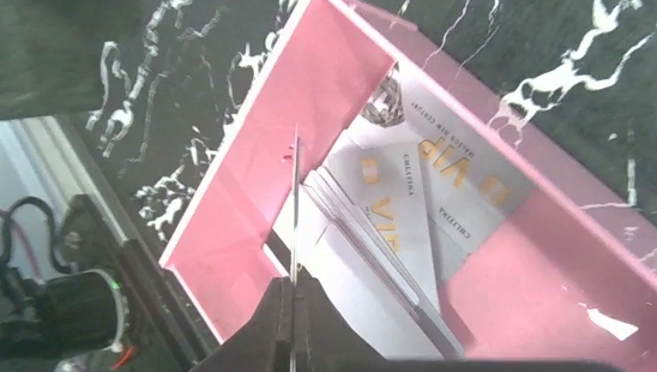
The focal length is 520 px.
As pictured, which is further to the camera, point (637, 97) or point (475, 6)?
point (475, 6)

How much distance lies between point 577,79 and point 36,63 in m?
0.19

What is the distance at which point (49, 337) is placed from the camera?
32.7 centimetres

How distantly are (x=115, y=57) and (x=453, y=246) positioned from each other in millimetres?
301

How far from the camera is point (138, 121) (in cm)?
38.1

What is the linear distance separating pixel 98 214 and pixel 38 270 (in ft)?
0.42

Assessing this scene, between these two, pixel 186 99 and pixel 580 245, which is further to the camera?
pixel 186 99

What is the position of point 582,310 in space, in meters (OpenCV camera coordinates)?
(0.098, 0.048, 0.203)

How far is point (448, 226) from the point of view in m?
0.23

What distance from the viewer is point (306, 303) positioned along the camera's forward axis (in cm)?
11.7

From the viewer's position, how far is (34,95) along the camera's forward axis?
8.2 cm

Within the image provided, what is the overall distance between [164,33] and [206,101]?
64mm

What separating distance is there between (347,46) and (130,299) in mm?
280

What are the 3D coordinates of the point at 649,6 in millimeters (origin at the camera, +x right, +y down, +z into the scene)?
(113, -63, 193)

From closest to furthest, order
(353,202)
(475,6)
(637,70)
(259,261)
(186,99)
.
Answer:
(637,70)
(475,6)
(353,202)
(259,261)
(186,99)

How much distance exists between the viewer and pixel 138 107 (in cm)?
38.0

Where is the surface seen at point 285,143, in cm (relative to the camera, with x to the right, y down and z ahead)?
(-2.0, -1.9, 24.0)

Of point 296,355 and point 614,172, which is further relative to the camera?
point 614,172

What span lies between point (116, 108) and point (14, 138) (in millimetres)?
193

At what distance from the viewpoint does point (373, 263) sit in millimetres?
245

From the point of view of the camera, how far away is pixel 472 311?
0.23 m

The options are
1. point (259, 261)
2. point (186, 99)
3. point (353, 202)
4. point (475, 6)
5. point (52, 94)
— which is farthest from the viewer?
point (186, 99)

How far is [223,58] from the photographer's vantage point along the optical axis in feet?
1.06
